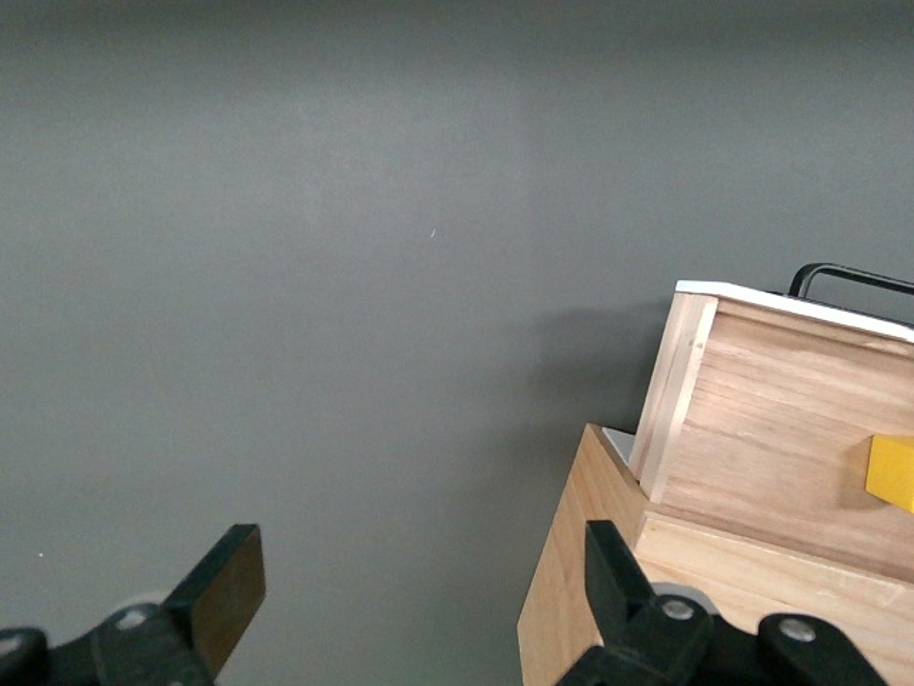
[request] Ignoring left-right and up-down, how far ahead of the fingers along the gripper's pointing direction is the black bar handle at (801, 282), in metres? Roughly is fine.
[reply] 0.25 metres
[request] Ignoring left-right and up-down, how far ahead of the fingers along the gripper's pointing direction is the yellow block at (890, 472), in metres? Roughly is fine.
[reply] 0.27 metres
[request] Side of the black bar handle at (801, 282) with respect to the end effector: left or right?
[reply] right
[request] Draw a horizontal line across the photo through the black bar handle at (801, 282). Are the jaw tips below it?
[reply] yes
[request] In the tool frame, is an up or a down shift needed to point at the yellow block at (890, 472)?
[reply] down
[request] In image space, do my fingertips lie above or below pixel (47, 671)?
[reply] above
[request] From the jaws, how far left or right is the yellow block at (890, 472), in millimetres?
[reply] right by 350 millimetres
